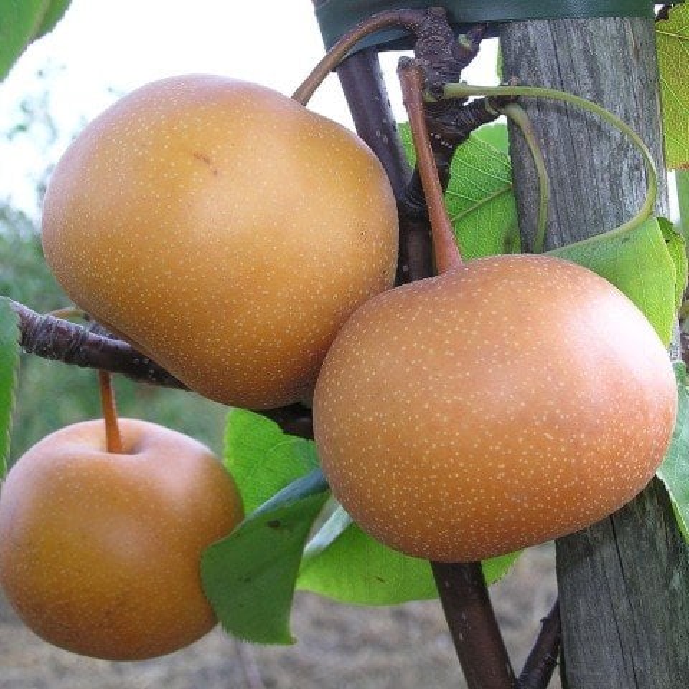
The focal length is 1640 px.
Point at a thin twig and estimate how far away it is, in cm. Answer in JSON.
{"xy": [119, 361], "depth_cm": 44.8}
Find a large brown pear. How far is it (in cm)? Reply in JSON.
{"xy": [493, 408], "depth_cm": 33.6}
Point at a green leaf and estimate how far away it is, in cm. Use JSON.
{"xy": [369, 567], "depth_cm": 49.9}
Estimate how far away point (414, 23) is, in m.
0.379
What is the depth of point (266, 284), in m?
0.355
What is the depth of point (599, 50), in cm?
39.6
